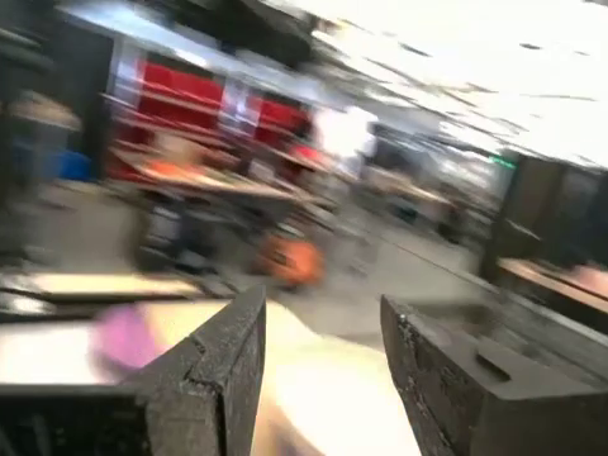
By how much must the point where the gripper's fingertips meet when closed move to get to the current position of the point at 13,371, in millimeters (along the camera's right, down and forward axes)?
(-377, 165, 388)

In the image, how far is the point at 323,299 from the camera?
3.187 meters

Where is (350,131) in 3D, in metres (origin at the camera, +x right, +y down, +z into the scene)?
(0.395, -0.843, 3.608)

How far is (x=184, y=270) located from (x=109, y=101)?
1927 millimetres

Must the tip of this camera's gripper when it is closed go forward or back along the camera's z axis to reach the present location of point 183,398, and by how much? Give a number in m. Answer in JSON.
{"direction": "back", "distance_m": 0.059}

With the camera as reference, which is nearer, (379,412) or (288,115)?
(379,412)

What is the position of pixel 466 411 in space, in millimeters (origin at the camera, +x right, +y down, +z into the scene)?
(25, 28, 65)

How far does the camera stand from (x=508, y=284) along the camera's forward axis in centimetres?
254.1

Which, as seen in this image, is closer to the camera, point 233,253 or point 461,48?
point 233,253

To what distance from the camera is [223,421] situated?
6.4cm

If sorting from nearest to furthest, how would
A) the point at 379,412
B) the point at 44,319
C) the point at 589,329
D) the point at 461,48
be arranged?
the point at 379,412, the point at 44,319, the point at 589,329, the point at 461,48

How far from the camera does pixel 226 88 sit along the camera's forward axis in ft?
13.805

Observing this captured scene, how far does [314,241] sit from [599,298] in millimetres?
1843

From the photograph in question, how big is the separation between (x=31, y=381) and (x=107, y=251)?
268.6 centimetres

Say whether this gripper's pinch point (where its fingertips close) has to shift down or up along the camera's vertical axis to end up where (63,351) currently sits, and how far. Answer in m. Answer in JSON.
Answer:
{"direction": "down", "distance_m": 0.158}

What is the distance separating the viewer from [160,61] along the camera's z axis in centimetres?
388.9

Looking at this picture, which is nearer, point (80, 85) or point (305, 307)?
point (305, 307)

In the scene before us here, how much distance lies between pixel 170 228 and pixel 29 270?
7.188 ft

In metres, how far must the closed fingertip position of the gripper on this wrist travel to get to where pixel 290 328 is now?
0.418

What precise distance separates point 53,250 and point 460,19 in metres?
4.206

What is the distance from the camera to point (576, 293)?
2199 millimetres

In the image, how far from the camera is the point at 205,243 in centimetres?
309.0

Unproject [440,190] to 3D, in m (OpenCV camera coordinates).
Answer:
(1.567, -0.432, 4.859)

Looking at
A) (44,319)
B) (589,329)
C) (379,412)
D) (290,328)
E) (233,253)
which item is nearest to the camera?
(379,412)

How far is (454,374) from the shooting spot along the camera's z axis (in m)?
0.068

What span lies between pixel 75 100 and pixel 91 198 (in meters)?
0.928

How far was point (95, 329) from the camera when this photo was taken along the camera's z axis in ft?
2.075
